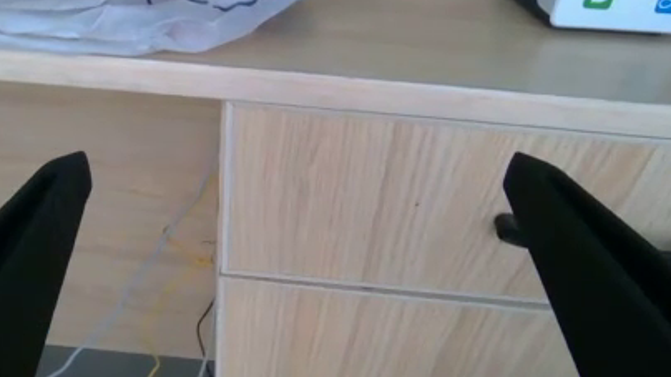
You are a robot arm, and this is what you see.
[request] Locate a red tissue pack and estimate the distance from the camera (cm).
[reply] not in view
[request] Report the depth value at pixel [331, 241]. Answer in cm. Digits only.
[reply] 32.5
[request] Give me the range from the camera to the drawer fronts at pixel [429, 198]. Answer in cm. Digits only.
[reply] 30.6
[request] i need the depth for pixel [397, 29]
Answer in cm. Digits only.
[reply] 31.7
